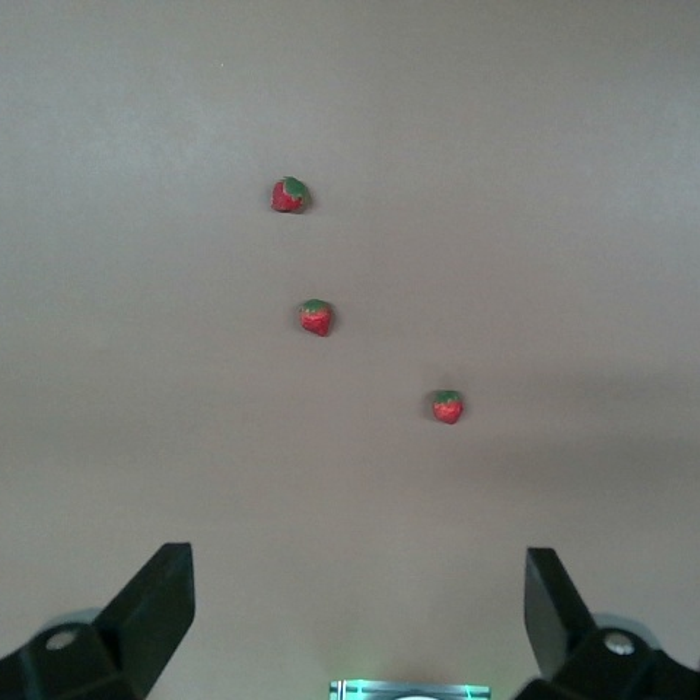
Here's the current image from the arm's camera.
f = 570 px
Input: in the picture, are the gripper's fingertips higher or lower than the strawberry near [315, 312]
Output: Lower
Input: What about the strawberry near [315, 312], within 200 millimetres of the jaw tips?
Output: No
